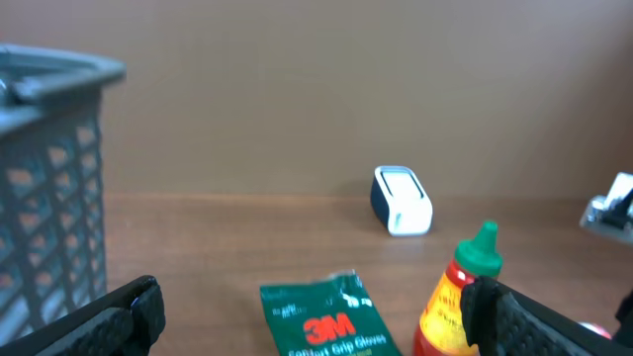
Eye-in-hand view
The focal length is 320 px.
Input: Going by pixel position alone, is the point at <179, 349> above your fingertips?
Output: No
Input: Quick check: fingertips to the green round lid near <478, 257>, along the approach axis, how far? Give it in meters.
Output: 0.158m
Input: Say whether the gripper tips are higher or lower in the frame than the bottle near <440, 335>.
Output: Higher
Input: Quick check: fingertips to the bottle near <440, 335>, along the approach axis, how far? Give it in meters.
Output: 0.147m
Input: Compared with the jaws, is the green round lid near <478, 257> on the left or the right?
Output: Right
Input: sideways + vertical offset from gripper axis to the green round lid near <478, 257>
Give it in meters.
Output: 0.146m to the right and 0.120m down
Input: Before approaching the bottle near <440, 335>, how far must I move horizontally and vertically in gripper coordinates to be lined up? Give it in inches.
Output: 4.9in to the right and 8.3in down
